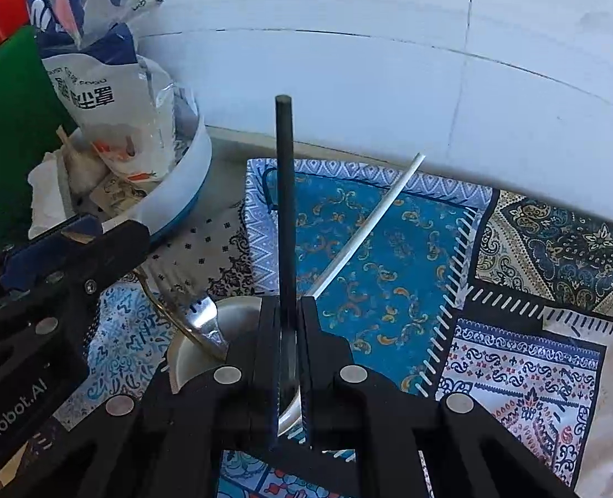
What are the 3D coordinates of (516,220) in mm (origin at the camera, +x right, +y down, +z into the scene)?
(189, -22, 265)

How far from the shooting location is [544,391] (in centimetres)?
22.4

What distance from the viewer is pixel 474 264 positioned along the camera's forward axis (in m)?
0.29

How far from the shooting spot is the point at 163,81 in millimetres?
210

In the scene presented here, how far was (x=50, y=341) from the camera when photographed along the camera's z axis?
6.2 centimetres

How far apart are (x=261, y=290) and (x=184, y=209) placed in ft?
0.34

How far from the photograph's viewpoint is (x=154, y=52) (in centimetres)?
28.1

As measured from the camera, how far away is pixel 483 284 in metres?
0.28

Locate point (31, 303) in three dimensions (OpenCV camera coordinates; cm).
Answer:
(-7.9, 1.8, 7.4)

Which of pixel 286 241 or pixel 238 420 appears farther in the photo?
pixel 286 241

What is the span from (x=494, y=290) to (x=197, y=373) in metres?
0.26

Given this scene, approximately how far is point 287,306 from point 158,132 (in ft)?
0.62

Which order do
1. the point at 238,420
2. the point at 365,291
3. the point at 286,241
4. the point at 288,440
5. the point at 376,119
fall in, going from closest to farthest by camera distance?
the point at 238,420 < the point at 286,241 < the point at 288,440 < the point at 376,119 < the point at 365,291

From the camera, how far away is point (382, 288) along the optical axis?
295 millimetres

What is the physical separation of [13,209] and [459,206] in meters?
0.47

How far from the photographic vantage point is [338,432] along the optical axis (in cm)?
7.0

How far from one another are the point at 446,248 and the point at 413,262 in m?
0.04

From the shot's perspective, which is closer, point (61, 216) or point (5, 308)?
point (5, 308)

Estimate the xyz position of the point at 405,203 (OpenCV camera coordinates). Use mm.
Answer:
(96, -43, 317)

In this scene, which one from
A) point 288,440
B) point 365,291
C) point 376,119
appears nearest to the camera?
point 288,440

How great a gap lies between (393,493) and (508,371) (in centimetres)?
25.6

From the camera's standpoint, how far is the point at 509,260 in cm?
28.7

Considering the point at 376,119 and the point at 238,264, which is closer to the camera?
the point at 376,119
